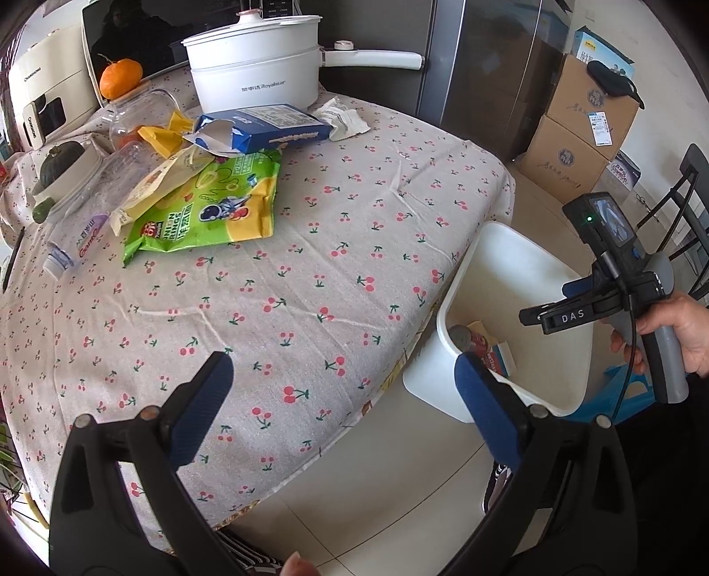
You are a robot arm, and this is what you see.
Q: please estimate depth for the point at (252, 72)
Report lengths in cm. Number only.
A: 28.3
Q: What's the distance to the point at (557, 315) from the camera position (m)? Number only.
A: 0.178
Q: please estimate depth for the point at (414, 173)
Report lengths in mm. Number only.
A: 297
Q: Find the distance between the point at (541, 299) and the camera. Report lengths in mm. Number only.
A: 359
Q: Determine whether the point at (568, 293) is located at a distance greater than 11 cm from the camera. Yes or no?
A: yes
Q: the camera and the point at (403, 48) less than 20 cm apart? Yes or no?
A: no
